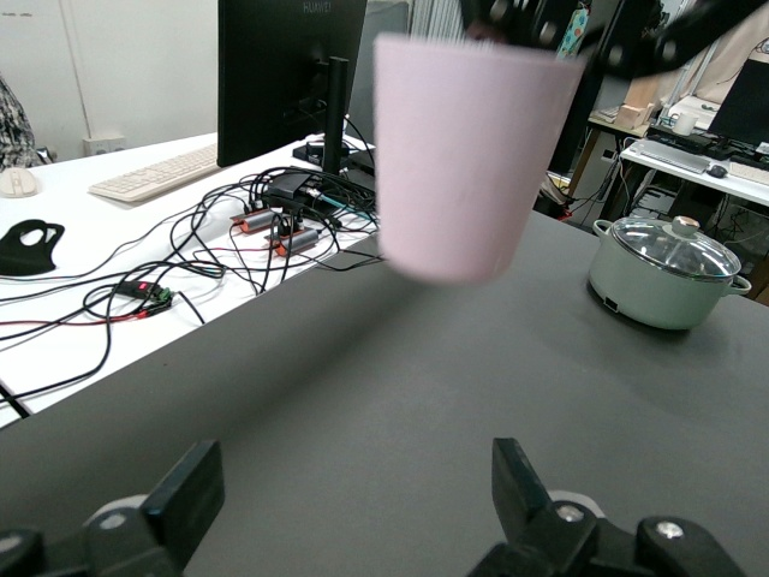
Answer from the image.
Query: In this wrist-cam shot, is the cup located at (471, 114) on the left or the right side of the fingers?
Result: right
Query: Does the robot need to move its hand up or down, as its camera sees things, to point at the cup located at (471, 114)?
Result: up
Query: Robot self-check: advance 0.1 m in gripper direction; still short of the cup located at (471, 114)? Yes or no?
Result: No.
